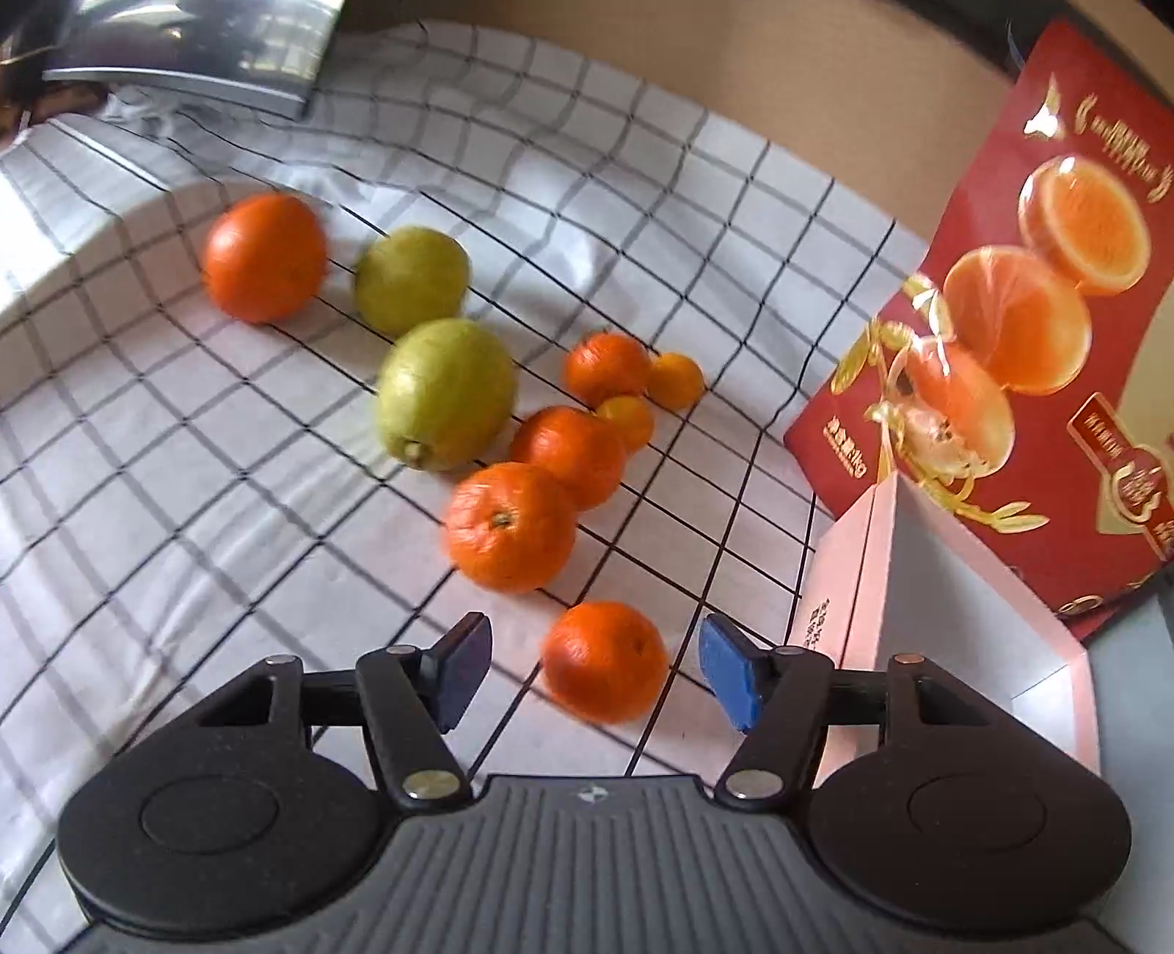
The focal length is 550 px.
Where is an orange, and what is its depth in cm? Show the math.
Pixel: (605, 660)
Opposite edges: (570, 710), (640, 613)
Size in the image = √((640 - 570)² + (710 - 613)²) = 120 px
True size ≈ 4.0 cm
Depth = focal length · true size / size in the image = 550 · 4.0 / 120 = 18.3 cm
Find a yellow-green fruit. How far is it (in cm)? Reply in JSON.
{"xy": [413, 276], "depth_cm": 24.9}
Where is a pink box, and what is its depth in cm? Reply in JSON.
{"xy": [858, 597], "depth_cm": 20.1}
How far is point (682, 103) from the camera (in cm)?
29.6
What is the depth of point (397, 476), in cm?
22.6
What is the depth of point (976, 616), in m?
0.259
